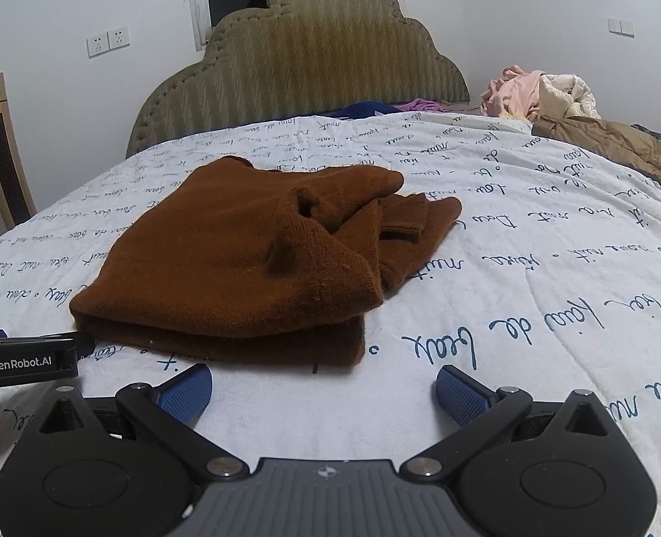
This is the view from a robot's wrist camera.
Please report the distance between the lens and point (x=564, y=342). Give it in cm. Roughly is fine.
Approximately 14 cm.
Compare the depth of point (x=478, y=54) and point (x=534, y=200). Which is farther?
Point (x=478, y=54).
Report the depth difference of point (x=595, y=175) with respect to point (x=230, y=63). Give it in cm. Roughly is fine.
Approximately -87 cm.
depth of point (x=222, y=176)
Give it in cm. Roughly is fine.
Approximately 35 cm.
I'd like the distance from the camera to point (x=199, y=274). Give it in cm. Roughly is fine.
Approximately 18 cm.
